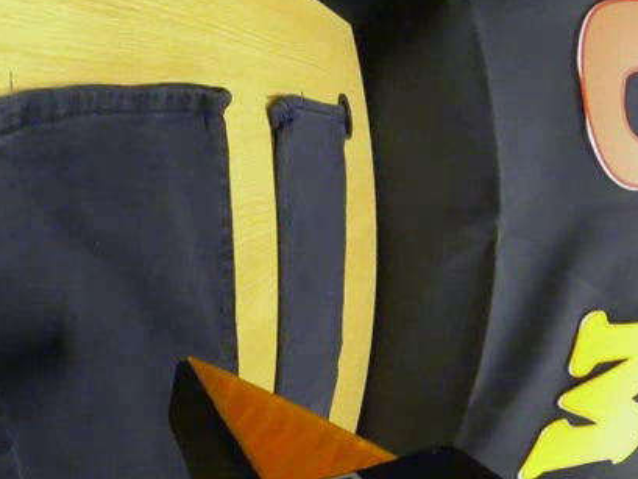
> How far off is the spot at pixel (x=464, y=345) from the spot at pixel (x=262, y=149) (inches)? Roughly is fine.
22 inches
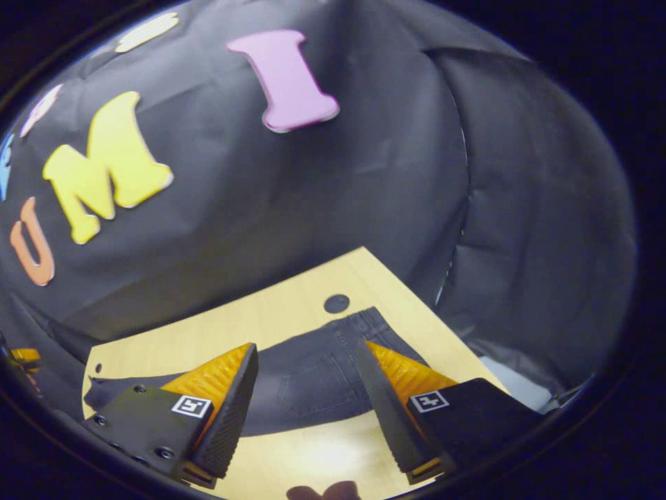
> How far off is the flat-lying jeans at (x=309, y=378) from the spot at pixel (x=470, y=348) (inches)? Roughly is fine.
40 inches
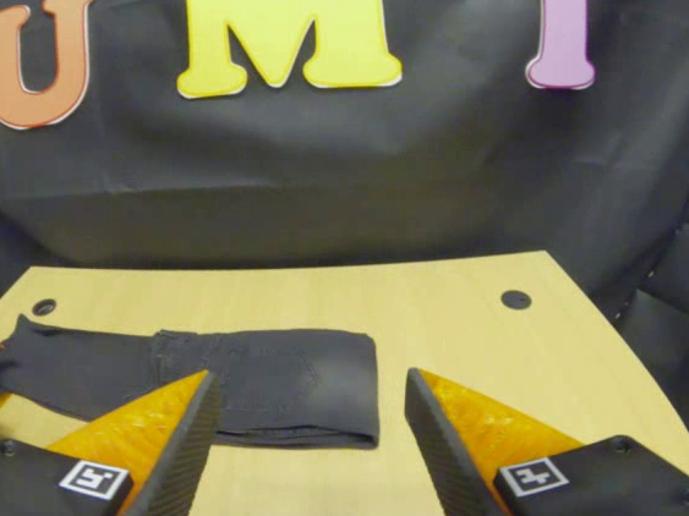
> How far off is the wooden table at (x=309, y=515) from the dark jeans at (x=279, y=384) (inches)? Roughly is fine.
7 inches
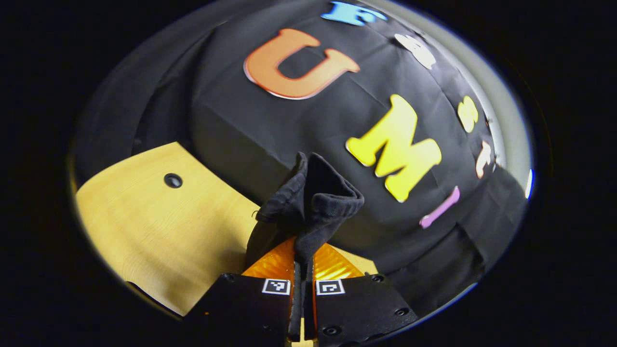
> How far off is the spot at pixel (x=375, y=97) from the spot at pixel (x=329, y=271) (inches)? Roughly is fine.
20 inches
